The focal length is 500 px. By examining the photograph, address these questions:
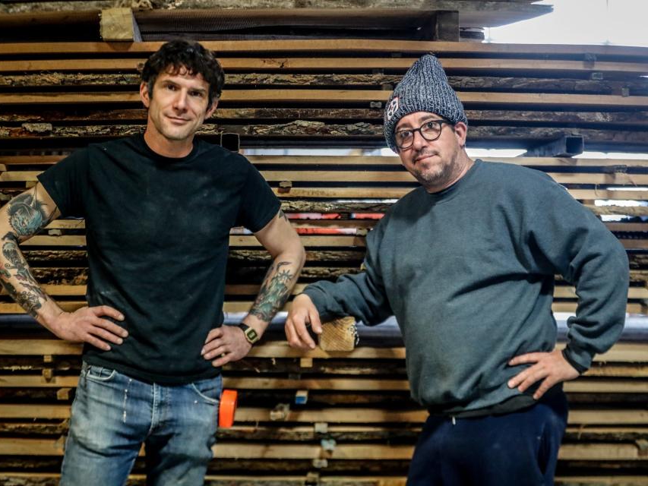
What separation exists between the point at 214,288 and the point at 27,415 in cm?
181

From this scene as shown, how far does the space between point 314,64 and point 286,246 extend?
48.0 inches

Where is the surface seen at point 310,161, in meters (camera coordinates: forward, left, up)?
(3.01, 0.08, 0.49)

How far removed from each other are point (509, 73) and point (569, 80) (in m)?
0.36

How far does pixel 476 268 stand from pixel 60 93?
262cm

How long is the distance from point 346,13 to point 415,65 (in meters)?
0.99

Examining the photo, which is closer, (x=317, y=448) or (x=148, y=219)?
(x=148, y=219)

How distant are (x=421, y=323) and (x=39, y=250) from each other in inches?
92.6

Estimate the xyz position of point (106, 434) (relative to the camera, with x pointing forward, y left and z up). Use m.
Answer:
(2.06, 0.90, -0.79)

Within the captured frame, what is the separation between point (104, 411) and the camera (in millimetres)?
2072

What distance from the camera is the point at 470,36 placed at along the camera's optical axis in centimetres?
337

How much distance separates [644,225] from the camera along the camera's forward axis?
310 centimetres

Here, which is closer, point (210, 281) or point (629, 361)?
point (210, 281)

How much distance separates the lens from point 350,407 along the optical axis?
3.19 metres

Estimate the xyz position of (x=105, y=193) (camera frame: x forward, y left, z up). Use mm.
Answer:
(2134, 935, 213)

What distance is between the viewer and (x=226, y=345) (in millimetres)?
2263

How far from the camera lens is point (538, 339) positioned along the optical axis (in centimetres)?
205

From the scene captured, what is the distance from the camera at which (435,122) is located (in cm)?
216

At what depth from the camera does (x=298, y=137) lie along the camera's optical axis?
10.1ft

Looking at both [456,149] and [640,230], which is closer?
[456,149]

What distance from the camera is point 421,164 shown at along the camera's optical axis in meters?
2.12
